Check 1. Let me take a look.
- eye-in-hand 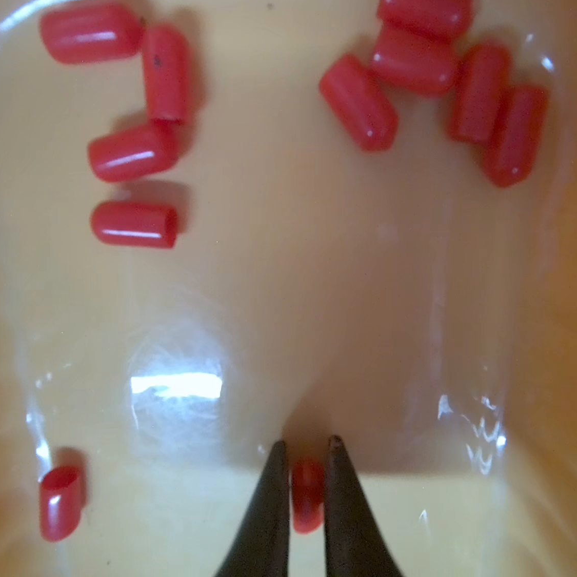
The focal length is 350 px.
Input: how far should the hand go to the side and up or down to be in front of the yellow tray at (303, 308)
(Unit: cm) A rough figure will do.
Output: 0 centimetres left, 4 centimetres up
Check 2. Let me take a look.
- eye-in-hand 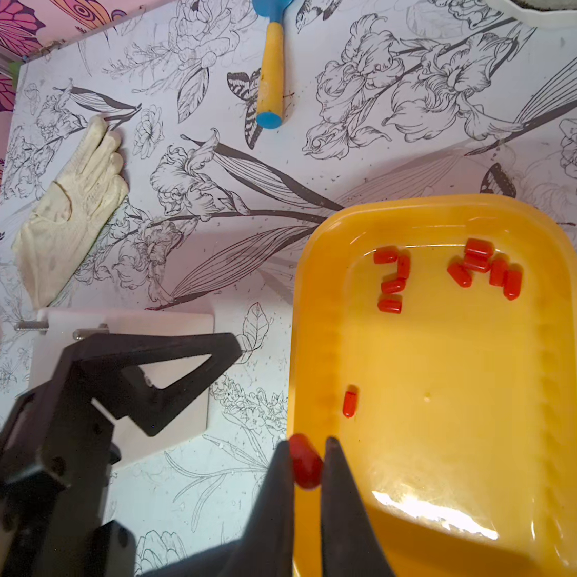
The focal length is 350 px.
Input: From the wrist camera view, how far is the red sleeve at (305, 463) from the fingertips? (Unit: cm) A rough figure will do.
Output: About 1 centimetre
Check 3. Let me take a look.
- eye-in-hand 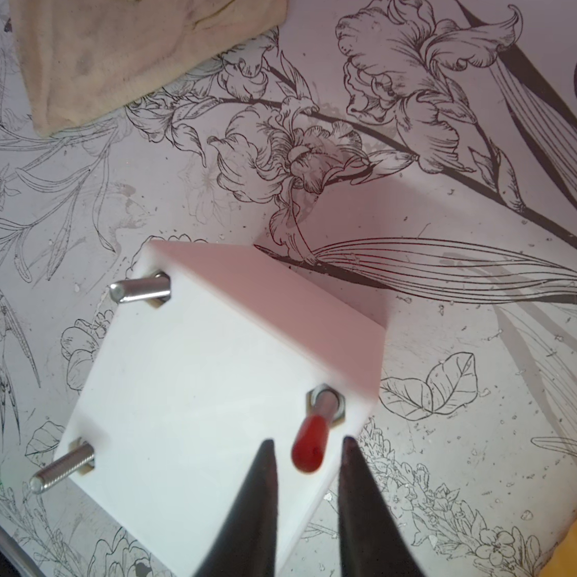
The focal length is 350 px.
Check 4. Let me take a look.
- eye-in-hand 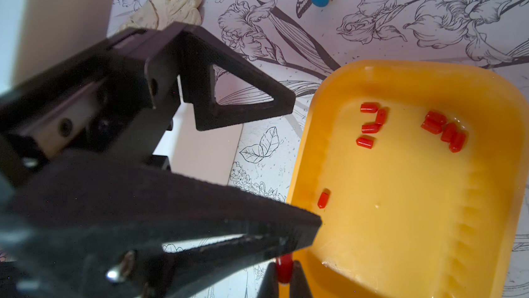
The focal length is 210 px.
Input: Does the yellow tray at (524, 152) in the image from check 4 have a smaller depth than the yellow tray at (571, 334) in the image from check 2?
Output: Yes
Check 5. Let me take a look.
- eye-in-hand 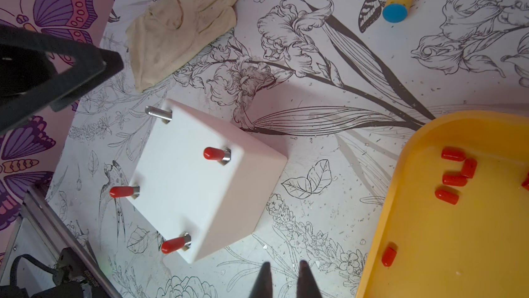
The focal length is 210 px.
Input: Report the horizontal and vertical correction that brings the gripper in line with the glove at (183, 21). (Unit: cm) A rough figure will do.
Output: 17 centimetres left, 11 centimetres up
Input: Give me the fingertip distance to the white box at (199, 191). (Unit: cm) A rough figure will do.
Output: About 12 centimetres
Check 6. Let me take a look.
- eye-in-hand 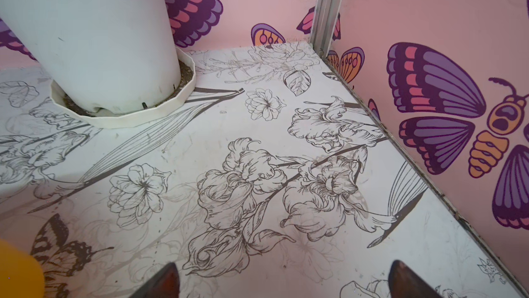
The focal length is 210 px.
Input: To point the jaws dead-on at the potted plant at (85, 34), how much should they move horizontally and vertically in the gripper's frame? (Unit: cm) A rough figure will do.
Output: 18 centimetres left, 9 centimetres up
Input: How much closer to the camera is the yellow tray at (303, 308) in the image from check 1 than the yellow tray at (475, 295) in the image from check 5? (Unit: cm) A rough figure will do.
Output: 11 centimetres
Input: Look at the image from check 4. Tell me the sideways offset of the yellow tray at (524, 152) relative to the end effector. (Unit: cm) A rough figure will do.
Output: 17 centimetres right
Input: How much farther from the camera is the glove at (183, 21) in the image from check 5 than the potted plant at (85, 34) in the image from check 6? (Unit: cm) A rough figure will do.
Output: 17 centimetres
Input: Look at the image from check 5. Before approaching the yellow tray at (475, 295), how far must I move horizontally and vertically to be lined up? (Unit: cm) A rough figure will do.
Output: 18 centimetres right, 11 centimetres down
